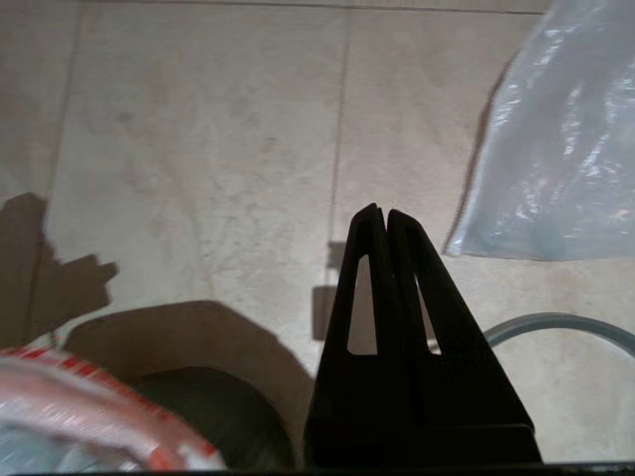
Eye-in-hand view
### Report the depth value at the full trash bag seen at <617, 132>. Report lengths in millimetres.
Around 309mm.

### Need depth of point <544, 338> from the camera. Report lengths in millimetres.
Approximately 380mm.

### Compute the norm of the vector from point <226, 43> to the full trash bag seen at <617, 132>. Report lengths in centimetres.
About 38.7cm, straight-line.

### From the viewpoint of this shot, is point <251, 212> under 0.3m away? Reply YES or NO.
NO

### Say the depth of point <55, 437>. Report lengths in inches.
Maybe 6.5in.

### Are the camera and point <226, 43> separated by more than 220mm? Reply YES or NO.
YES

